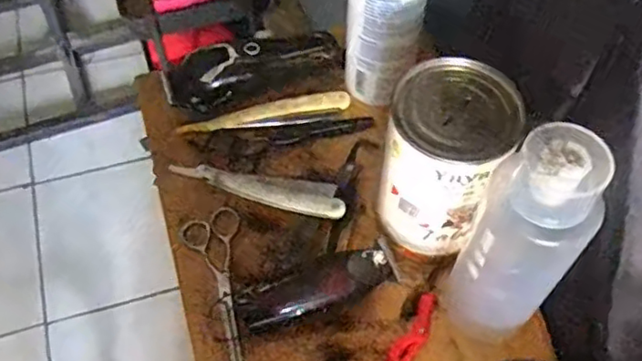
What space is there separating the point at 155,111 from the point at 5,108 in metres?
1.364

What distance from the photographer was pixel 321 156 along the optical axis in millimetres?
535

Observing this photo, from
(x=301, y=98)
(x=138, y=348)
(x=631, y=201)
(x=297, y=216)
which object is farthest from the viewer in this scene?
(x=138, y=348)

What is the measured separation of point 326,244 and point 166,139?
0.179 m

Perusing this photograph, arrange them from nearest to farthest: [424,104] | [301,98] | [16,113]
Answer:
[424,104] → [301,98] → [16,113]

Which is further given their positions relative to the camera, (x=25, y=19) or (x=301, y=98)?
(x=25, y=19)

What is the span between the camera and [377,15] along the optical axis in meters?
0.480

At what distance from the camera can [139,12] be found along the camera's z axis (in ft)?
3.729

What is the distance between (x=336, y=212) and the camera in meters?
0.485

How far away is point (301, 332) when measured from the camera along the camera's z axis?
0.455 meters

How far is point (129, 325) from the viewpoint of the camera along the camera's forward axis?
1.406 metres

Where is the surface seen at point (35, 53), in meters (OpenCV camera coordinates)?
(-0.822, -0.366, 1.788)

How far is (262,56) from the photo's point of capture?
0.553 m

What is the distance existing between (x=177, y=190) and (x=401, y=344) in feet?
0.739

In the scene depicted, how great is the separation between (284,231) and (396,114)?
0.150 m

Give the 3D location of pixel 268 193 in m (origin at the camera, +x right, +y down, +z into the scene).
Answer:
(-0.043, 0.011, 0.514)

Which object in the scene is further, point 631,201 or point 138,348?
point 138,348

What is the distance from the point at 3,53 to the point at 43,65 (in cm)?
12.5

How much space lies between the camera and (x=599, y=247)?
1.119ft

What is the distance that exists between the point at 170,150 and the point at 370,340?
24.3 cm

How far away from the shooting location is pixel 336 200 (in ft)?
1.597

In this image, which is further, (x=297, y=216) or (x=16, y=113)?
(x=16, y=113)

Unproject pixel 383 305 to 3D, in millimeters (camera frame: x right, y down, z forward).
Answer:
(47, 93, 463)
